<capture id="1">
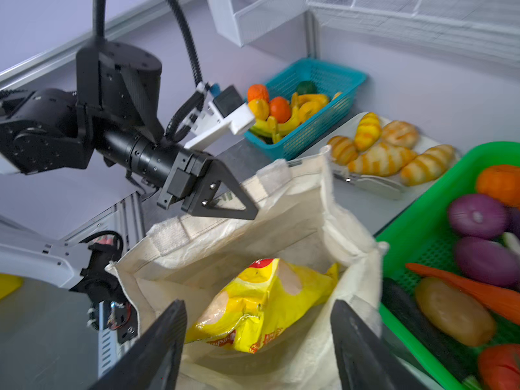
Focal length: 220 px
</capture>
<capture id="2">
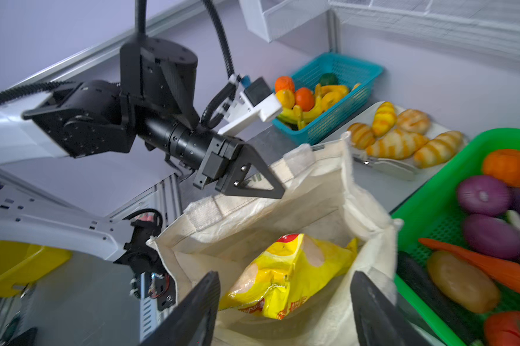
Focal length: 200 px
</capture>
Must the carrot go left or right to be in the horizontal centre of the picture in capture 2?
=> left
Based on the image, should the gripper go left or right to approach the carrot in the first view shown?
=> right
